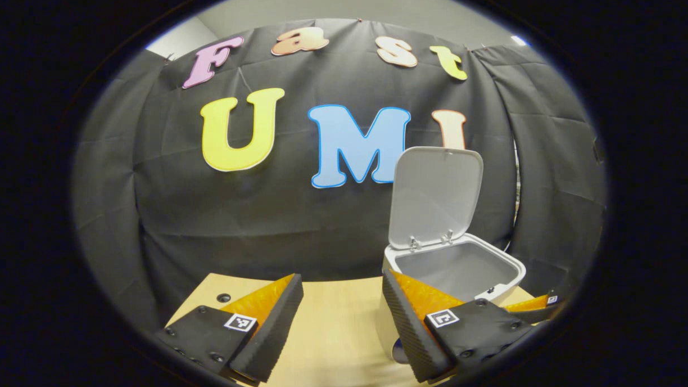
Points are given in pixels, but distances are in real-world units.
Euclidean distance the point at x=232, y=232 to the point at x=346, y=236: 0.447 m.
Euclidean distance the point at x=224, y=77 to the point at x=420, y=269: 1.029 m.
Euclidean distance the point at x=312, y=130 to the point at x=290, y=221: 0.376 m.
